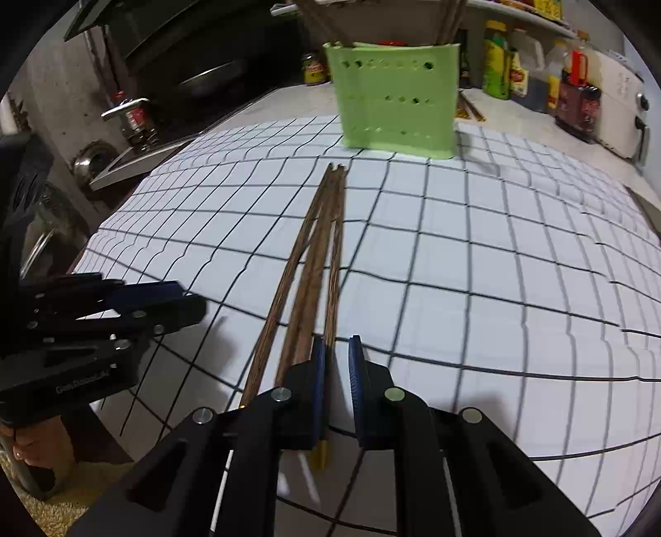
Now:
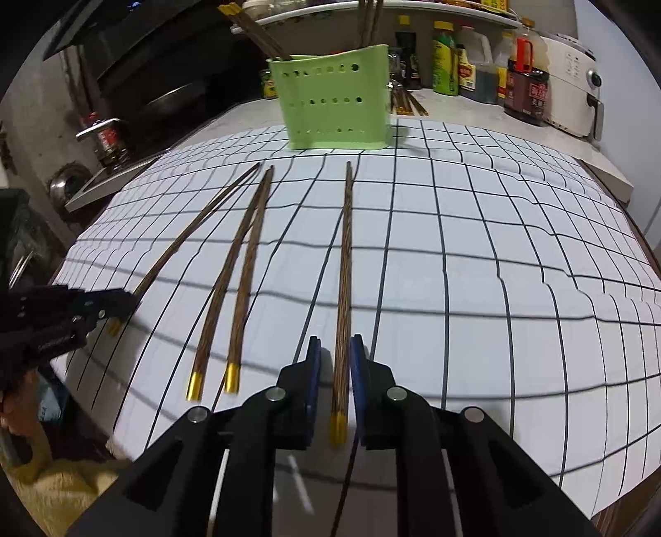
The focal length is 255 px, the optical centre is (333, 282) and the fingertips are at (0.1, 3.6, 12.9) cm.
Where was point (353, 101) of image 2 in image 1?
[422, 103]
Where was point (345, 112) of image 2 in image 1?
[412, 113]
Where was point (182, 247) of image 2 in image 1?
[224, 257]
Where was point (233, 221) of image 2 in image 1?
[286, 232]
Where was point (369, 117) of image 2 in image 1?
[437, 122]
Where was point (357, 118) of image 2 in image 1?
[424, 121]
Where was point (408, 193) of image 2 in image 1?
[484, 220]
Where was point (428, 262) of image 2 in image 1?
[506, 311]
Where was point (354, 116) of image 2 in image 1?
[421, 119]
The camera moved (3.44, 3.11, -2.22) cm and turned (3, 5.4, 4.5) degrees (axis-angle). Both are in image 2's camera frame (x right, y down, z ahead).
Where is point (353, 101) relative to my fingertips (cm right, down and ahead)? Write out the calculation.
In image 1: (422, 103)
Lens distortion: too large to triangulate
Depth by eye ~ 23.9 cm
Right of the camera ~ 2.2 cm
Down from the camera ~ -20.8 cm
Offset = (right, down, depth) - fingertips = (2.2, -20.8, 23.9) - (0.1, 3.6, 12.9) = (2.1, -24.4, 11.0) cm
If I closed now, would that point be between the fingertips? no
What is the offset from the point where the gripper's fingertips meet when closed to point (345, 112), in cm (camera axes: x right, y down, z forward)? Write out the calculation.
In image 1: (412, 113)
Lens distortion: too large to triangulate
Depth by eye ~ 25.2 cm
Right of the camera ~ 1.4 cm
Down from the camera ~ -20.1 cm
Offset = (right, down, depth) - fingertips = (1.4, -20.1, 25.2) - (0.1, 3.6, 12.9) = (1.3, -23.7, 12.3) cm
If I closed now, would that point be between the fingertips? no
